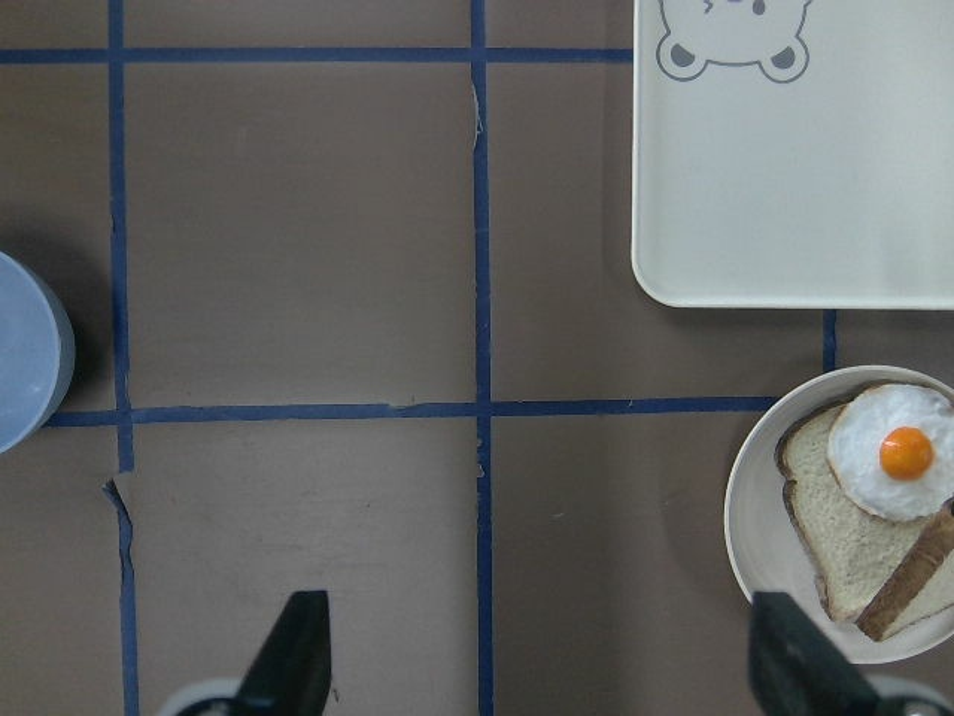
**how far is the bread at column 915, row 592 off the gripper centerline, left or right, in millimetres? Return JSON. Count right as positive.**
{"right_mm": 269}

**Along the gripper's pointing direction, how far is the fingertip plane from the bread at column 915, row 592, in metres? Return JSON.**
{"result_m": 0.279}

